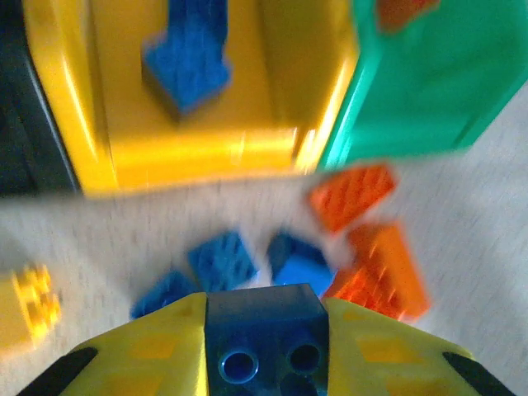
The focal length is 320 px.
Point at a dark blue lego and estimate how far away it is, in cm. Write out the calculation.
Position in the image: (175, 285)
Endpoints: (136, 303), (189, 279)
Size in pixels = √((189 − 136)² + (303 − 279)²) = 58 px
Real size ≈ 2.8 cm
Distance from the camera = focal length × real size ÷ size in pixels = 320 × 2.8 ÷ 58 = 15.4 cm
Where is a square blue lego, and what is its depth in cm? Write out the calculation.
Position in the image: (220, 261)
Endpoints: (197, 277), (246, 251)
Size in pixels = √((246 − 197)² + (277 − 251)²) = 55 px
Real size ≈ 3.0 cm
Distance from the camera = focal length × real size ÷ size in pixels = 320 × 3.0 ÷ 55 = 17.5 cm
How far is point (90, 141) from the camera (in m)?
0.126
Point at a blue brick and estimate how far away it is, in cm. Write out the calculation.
Position in the image: (266, 333)
Endpoints: (205, 340), (327, 340)
Size in pixels = 327 − 205 = 122 px
Real size ≈ 2.6 cm
Distance from the camera = focal length × real size ÷ size in pixels = 320 × 2.6 ÷ 122 = 6.8 cm
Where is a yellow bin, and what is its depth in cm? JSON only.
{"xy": [292, 51], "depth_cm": 17.2}
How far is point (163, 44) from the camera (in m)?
0.145
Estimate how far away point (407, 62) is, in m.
0.244
